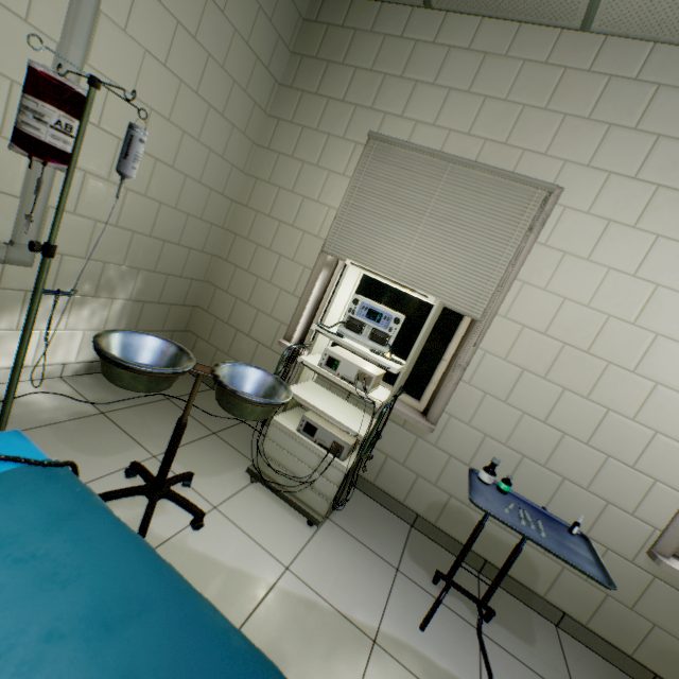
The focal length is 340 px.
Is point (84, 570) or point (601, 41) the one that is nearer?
point (84, 570)

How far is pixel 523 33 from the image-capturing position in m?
2.14

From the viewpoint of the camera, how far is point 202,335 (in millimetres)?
3145

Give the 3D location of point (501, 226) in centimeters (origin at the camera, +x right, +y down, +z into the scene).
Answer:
(104, -72, 218)

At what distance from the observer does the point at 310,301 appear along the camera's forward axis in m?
2.73

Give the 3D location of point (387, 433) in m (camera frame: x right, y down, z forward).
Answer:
(0.36, 0.70, 2.52)

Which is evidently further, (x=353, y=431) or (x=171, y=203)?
(x=171, y=203)

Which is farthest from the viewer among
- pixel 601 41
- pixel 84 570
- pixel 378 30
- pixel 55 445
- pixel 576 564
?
pixel 378 30

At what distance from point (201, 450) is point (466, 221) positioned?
2.32 meters

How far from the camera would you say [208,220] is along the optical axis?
280 cm

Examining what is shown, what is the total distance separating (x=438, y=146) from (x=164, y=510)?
2763 mm

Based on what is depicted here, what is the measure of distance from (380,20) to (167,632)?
3429mm

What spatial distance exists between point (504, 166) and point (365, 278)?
1.18 metres

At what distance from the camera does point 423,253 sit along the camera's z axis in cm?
236

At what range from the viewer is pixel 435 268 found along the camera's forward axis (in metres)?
2.33

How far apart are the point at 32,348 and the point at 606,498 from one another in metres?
3.62

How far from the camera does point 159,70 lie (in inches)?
79.1

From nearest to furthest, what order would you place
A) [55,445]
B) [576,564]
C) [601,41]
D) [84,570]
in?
[84,570]
[576,564]
[55,445]
[601,41]

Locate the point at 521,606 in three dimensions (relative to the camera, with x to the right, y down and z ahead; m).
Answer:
(1.16, 1.70, 2.16)

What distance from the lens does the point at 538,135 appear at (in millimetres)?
2125

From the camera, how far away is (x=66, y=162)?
1.02 meters

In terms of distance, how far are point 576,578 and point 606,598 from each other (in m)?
0.17
